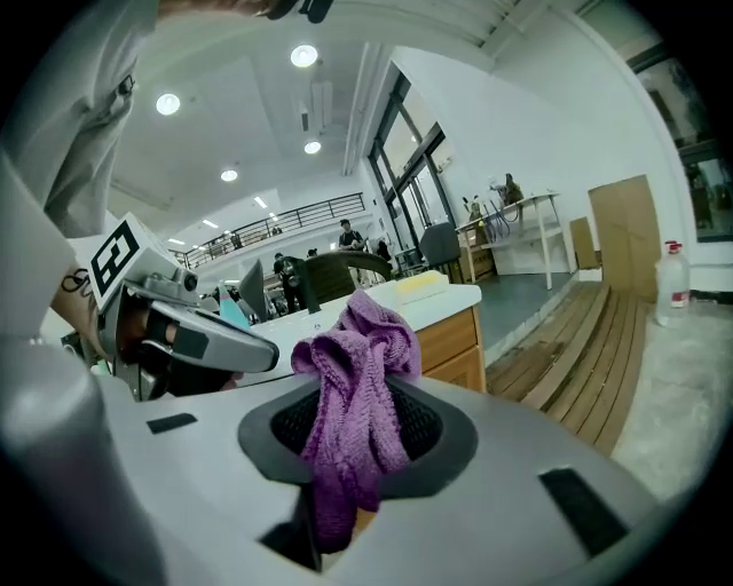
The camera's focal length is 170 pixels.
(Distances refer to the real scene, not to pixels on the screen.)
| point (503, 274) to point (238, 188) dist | 7.6m. |
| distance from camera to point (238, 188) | 4.8m. |
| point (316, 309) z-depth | 0.5m. |
